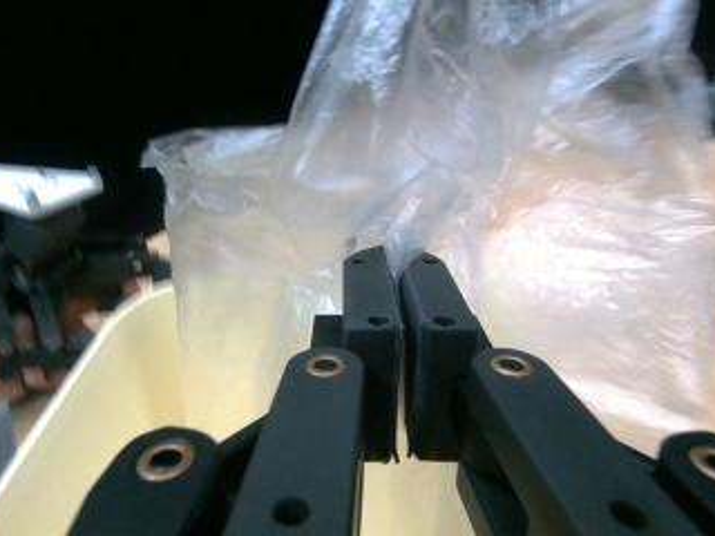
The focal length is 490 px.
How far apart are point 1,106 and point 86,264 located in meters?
0.585

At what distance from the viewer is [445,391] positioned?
0.078 metres

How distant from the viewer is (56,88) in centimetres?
75.8

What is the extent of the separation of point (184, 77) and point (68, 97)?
20.4cm

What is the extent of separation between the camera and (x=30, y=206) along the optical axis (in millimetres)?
260

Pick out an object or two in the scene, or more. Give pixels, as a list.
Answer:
- clear plastic bag (494, 202)

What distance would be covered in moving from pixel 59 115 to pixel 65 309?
626 millimetres

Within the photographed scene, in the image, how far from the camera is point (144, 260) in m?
0.350

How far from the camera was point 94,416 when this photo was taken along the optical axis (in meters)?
0.209

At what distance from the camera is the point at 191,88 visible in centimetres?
89.9

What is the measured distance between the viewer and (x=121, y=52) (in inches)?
31.92

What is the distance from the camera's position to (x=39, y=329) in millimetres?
267

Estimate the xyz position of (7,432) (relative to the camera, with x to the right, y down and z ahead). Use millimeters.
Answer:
(-909, 428, 1223)

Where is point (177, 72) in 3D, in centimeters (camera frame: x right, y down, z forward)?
(-33.0, -35.9, 87.7)

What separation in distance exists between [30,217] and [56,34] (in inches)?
25.34
